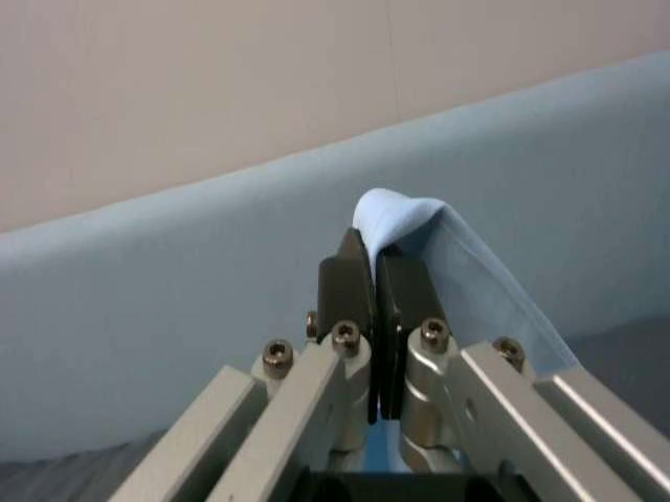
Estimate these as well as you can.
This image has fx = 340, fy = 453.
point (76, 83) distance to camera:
66.5 cm
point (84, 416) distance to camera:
71.4 cm
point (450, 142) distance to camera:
60.4 cm
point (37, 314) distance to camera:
66.3 cm
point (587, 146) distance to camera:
59.9 cm
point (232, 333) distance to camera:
67.2 cm
